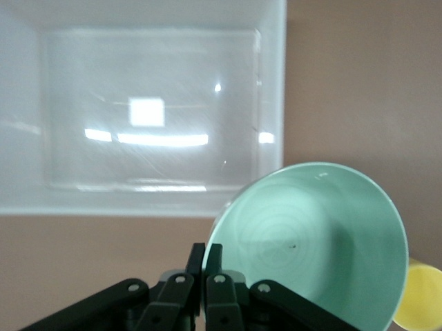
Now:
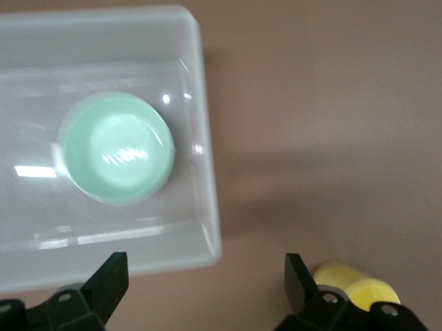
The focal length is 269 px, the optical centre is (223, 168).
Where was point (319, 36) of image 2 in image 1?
[402, 15]
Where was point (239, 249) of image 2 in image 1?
hidden
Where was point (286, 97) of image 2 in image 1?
[356, 76]
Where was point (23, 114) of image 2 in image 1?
[107, 68]
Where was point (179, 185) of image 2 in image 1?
[238, 151]
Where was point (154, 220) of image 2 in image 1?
[211, 180]
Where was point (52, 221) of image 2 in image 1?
[121, 168]
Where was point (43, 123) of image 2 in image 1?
[123, 77]
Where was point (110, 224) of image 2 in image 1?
[170, 178]
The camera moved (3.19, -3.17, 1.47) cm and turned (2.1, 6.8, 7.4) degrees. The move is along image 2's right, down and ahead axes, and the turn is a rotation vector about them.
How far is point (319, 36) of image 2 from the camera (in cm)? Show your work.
Match in image 1: (402, 15)
Lens distortion: small
With the camera's turn undone = (402, 15) rotated by (-2.1, -6.8, -7.4) degrees = (338, 19)
Parallax in x = 338 - 319 = 19 px
Pixels from centre = 338 - 223 = 115 px
Depth = (focal length × move right - pixels from centre × move ahead) / parallax = (269 × 3.19 - 115 × 1.47) / 19 = (858.11 - 169.05) / 19 = 689.06 / 19 = 36.3 cm
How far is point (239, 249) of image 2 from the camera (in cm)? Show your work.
Match in image 1: hidden, so can't triangulate
Depth ≈ 35.2 cm
